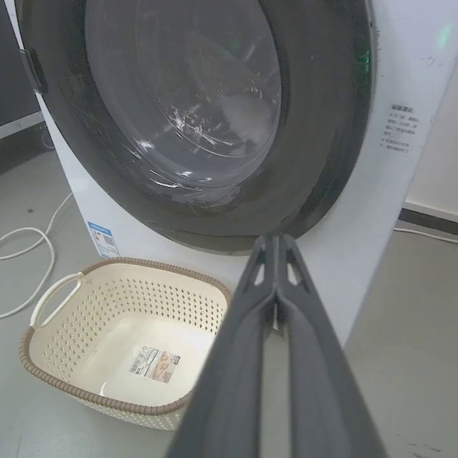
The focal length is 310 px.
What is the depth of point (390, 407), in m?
0.547
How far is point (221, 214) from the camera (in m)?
0.433
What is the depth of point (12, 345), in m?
0.604
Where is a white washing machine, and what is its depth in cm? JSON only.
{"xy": [240, 110], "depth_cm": 41.2}
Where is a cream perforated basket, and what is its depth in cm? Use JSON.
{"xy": [118, 347], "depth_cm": 60.5}
